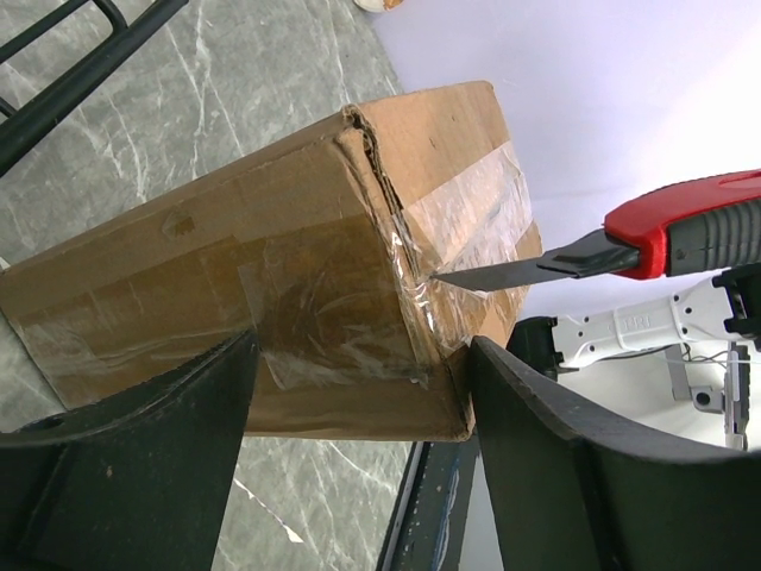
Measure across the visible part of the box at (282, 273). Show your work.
Physical size ~ 9.1 cm
Endpoints: (230, 165), (361, 438)
Size in pixels = sqrt((361 - 230)**2 + (438 - 165)**2) = 303 px
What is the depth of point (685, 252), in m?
0.110
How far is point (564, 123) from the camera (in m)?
0.718
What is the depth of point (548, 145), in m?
0.748
